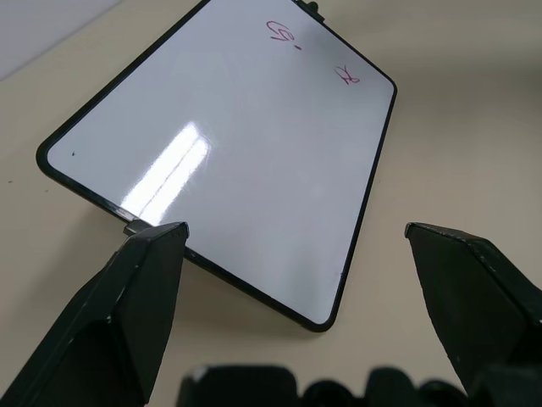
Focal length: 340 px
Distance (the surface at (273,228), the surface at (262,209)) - 1.4 cm
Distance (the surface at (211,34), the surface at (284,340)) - 22.5 cm
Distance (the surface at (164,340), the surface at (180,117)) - 15.8 cm
